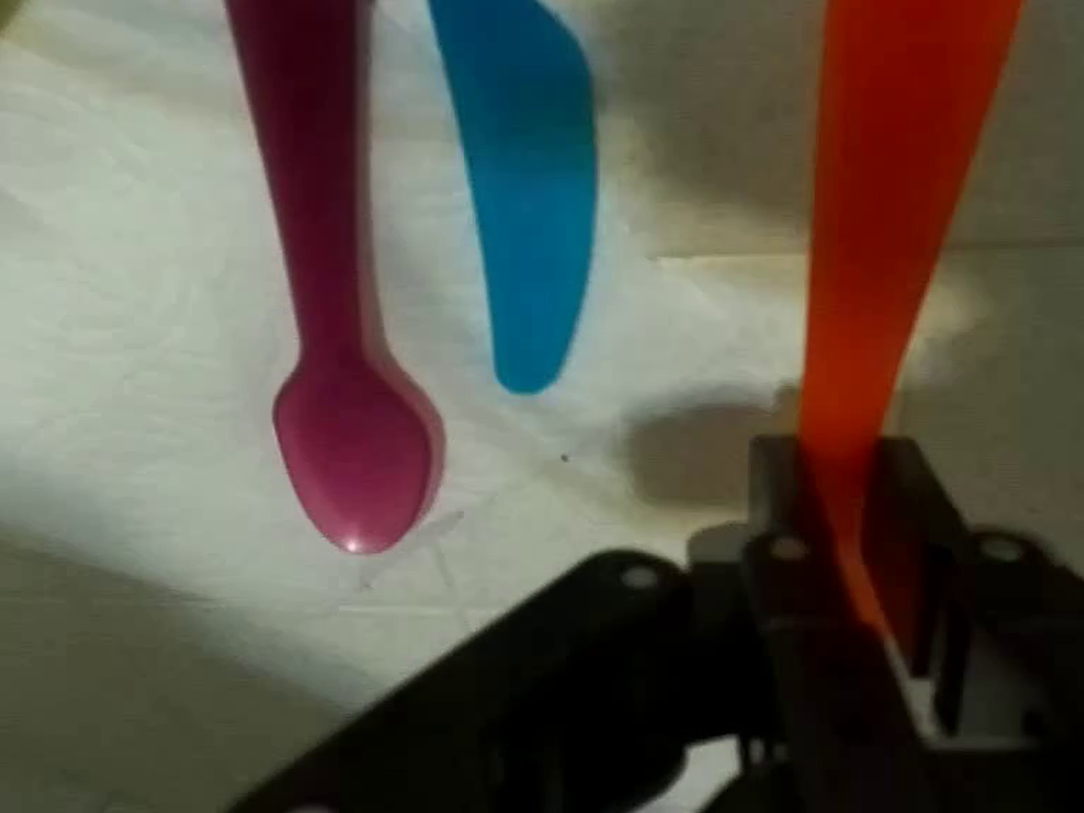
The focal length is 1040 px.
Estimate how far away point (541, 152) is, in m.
0.17
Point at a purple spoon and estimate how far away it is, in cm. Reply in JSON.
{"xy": [358, 453], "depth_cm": 21.5}
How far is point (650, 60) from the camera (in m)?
0.16
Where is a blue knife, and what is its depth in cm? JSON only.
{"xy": [544, 196], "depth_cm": 17.8}
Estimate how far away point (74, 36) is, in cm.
16.8
